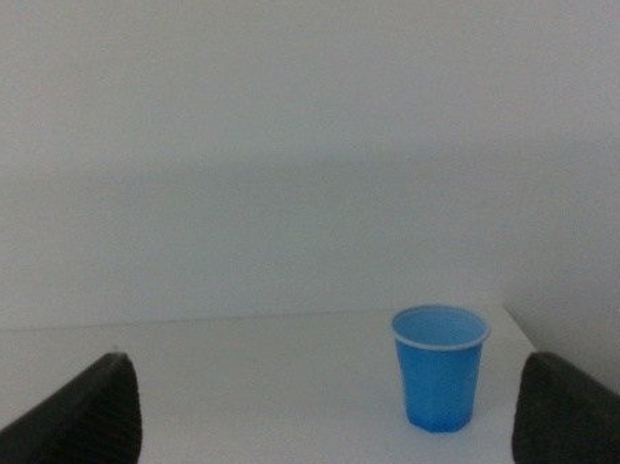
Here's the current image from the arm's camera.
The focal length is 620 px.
Question: Report the depth value at the pale wall at pixel (267, 125). Use millimetres. Answer in a sentence.
Answer: In this image, the depth of the pale wall at pixel (267, 125) is roughly 604 millimetres.

Question: Can you tell how far point (296, 288) is from the camera, in millimetres? Answer in a sentence.
Answer: Measured from the camera, point (296, 288) is 658 millimetres away.

Question: Tell me the distance from the viewpoint to point (407, 37). Use millimetres. Answer in a sentence.
Answer: The distance from the camera to point (407, 37) is 584 millimetres.

Question: Find the depth of point (312, 45). Use millimetres. Answer in a sentence.
Answer: Point (312, 45) sits 582 millimetres from the camera.

Question: How far apart are point (184, 304) and the pale wall at pixel (267, 125) in real space, point to point, in millimetres? Answer in a sentence.
Answer: From point (184, 304) to the pale wall at pixel (267, 125) it is 211 millimetres.

Question: Depth to point (546, 246), please. Use millimetres. Answer in a sentence.
Answer: The depth at point (546, 246) is 651 millimetres.

Question: Checking: how far is point (296, 288) from point (546, 246), in millimetres? Answer in a sentence.
Answer: In the real scene, point (296, 288) and point (546, 246) are separated by 262 millimetres, point to point.

Question: Please determine how far apart point (312, 45) and point (106, 398) are. Use millimetres. Tell me briefly.
Answer: Straight-line distance, point (312, 45) to point (106, 398): 525 millimetres.

